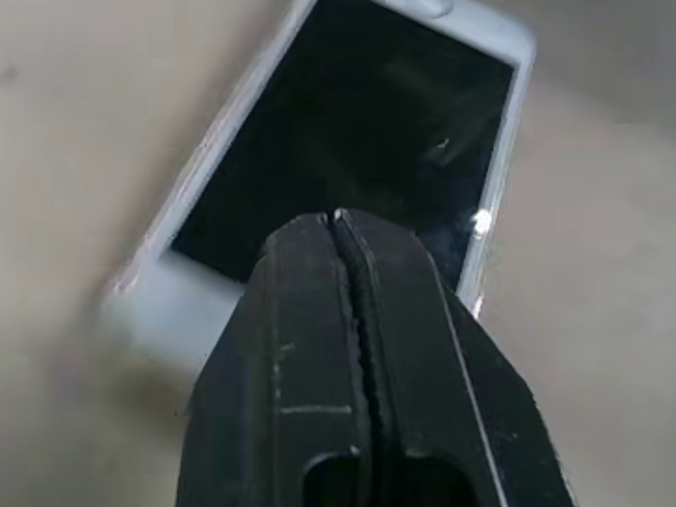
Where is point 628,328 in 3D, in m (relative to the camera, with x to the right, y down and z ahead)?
(0.058, 0.015, 0.154)

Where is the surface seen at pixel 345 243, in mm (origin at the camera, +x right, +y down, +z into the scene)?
(1, -1, 81)

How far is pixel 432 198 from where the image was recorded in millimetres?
142

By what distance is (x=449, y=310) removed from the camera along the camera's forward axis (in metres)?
0.072

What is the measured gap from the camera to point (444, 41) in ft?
0.551

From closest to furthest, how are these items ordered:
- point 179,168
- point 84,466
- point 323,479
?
point 323,479 < point 84,466 < point 179,168

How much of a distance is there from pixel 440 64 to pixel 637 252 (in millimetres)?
60

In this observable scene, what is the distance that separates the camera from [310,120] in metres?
0.144

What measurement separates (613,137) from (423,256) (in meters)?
0.128

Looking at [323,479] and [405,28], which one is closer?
[323,479]

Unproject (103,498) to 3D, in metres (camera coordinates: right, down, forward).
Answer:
(-0.033, 0.034, 0.102)

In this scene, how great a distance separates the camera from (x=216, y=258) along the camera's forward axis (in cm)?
12.1

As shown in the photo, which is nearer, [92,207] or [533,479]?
[533,479]

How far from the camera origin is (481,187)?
0.150m

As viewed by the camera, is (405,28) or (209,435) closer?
(209,435)

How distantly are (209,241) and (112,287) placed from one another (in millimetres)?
18

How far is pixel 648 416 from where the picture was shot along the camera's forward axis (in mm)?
143

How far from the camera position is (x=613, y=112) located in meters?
0.193

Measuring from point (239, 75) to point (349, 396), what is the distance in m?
0.110

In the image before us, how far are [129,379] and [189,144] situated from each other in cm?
5.1

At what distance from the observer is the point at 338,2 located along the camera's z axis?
0.541ft

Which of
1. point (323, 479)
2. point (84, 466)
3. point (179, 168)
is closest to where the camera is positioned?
point (323, 479)
